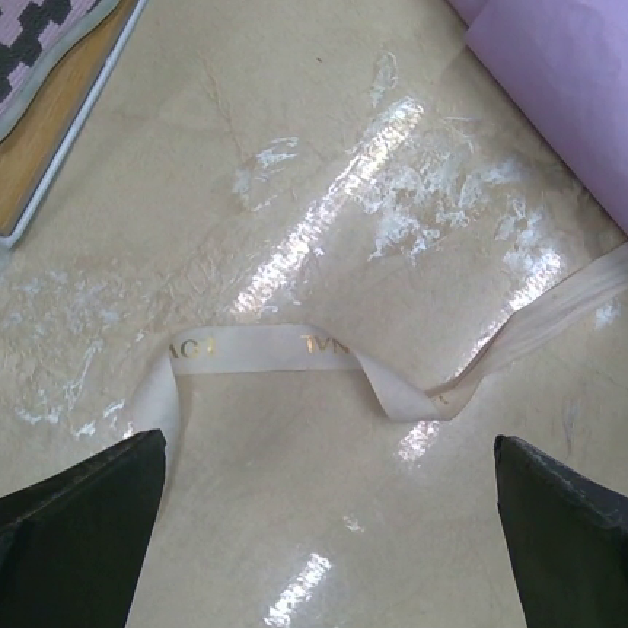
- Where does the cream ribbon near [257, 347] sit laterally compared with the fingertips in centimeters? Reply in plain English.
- Just about 4.5 cm left.
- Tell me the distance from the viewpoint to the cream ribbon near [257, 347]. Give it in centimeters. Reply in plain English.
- The cream ribbon near [257, 347] sits about 30.4 cm away.
